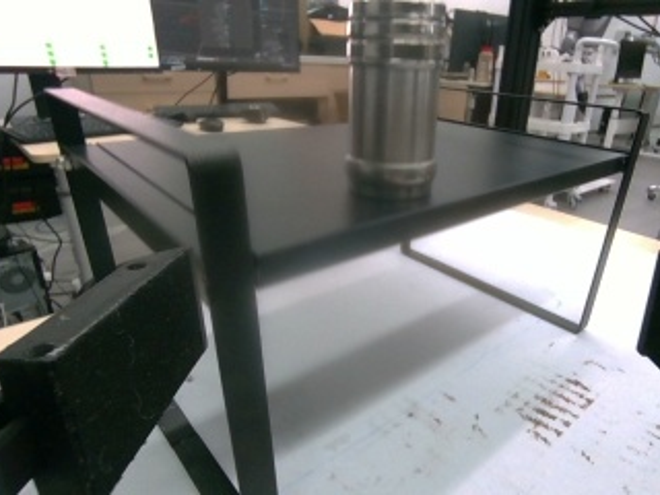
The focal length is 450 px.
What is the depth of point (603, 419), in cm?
28.5
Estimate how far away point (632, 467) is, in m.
0.253
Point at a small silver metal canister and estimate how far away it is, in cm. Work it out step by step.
Position in the image: (399, 27)
Edge pixels: (352, 99), (437, 100)
Size in the image = sqrt((437 - 352)^2 + (100 - 99)^2) = 85 px
Actual size: about 3.5 cm
Depth = focal length * actual size / size in the image = 450 * 3.5 / 85 = 18.5 cm
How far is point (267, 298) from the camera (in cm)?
40.6
